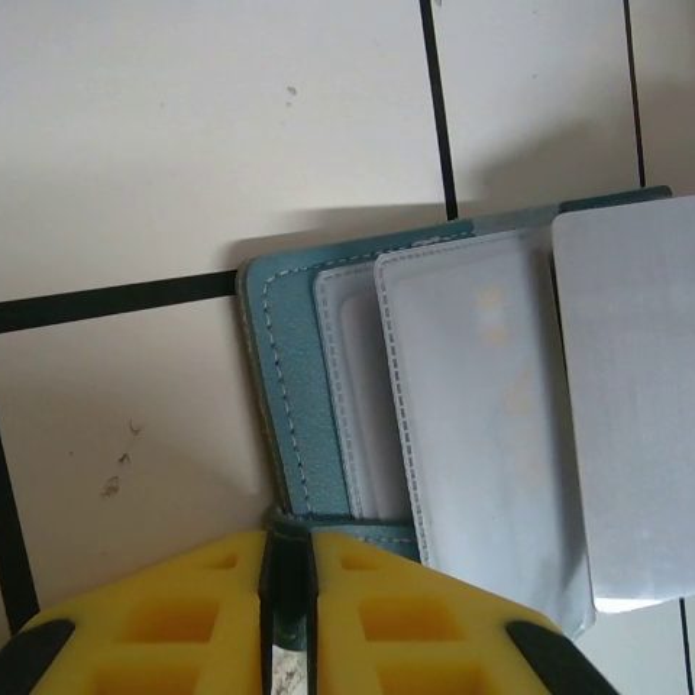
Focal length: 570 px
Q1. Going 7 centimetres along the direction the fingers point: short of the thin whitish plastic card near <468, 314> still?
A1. No

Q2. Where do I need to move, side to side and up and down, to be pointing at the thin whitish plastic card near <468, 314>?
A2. Move 3.3 centimetres to the right and 3.1 centimetres up.

